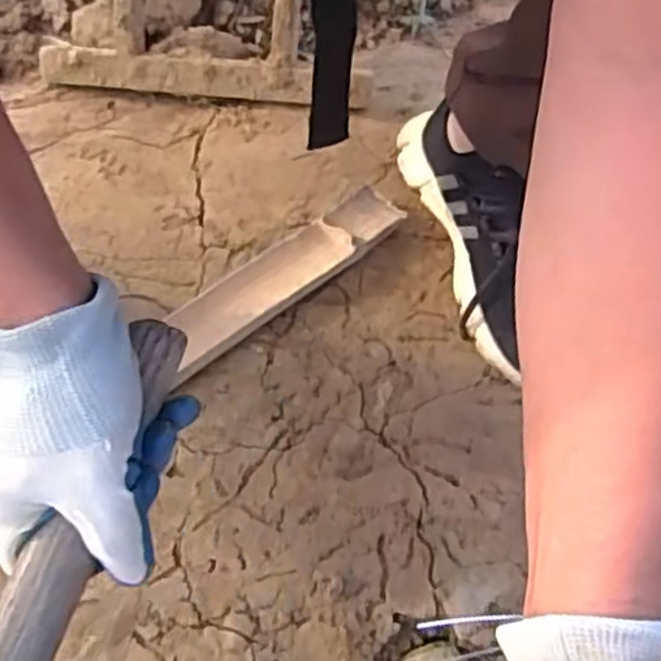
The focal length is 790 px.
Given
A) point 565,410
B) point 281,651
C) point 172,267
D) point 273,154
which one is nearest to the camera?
point 565,410

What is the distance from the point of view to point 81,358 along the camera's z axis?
1.065ft

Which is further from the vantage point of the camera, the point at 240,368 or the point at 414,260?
the point at 414,260

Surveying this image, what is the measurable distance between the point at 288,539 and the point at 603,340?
10.11 inches

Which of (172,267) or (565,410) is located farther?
(172,267)

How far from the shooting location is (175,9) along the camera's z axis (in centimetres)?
70.7

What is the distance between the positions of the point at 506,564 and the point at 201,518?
184 mm

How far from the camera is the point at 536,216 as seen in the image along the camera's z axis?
1.008 feet

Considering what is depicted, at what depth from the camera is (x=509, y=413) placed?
521 mm

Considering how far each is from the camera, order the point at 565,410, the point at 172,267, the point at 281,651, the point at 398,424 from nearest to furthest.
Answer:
the point at 565,410
the point at 281,651
the point at 398,424
the point at 172,267

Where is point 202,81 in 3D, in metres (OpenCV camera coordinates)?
(-0.109, -0.212, 0.669)

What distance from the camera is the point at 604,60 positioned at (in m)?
0.27

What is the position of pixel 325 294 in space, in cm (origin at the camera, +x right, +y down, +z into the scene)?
(-0.4, -2.6, 57.0)

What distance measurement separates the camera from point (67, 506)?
0.34m

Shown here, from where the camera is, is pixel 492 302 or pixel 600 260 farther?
pixel 492 302

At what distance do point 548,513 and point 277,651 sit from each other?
0.22 meters

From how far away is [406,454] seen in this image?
0.51 meters

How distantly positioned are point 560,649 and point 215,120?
1.694ft

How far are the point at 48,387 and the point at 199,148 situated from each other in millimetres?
372

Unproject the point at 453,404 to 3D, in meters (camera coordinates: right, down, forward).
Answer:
(0.081, 0.049, 0.528)

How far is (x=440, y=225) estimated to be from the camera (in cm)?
60.1

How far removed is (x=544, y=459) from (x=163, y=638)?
261 mm

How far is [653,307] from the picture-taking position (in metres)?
0.27
